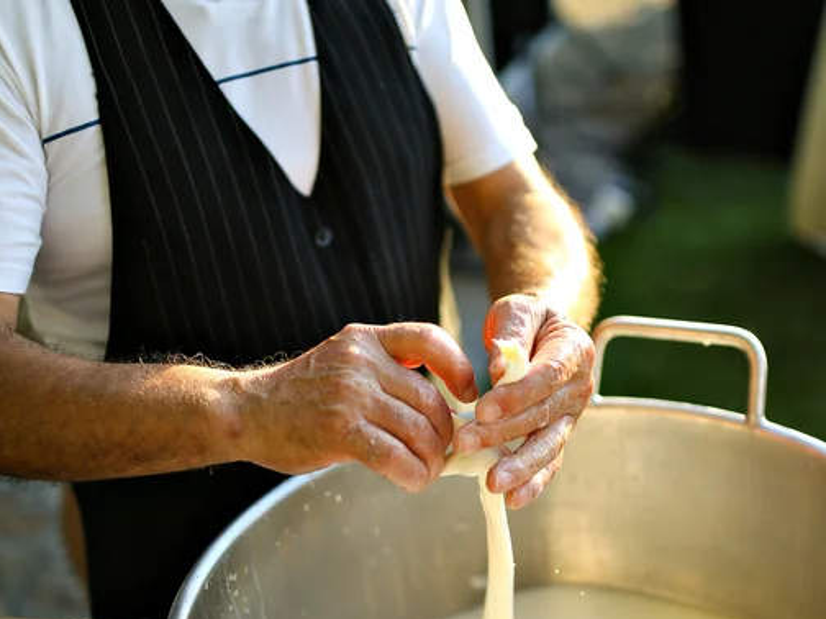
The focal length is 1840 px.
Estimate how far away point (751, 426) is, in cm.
153.2
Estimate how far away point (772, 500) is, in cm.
154.1
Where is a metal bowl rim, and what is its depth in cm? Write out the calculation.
Position in the image: (305, 480)
Endpoints: (177, 593), (816, 441)
Size in the image = √((816 − 177)² + (593 − 441)²) = 657 px
Physical size ≈ 51.5 cm
Distance = focal length × physical size ÷ size in the image = 1840 × 51.5 ÷ 657 = 144.2 cm
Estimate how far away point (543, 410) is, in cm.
141.2
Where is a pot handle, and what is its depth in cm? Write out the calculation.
Position in the image: (689, 338)
Endpoints: (597, 326), (767, 370)
Size in the image = √((767 − 597)² + (370 − 326)²) = 176 px
Physical size ≈ 14.3 cm
Distance = focal length × physical size ÷ size in the image = 1840 × 14.3 ÷ 176 = 149.5 cm
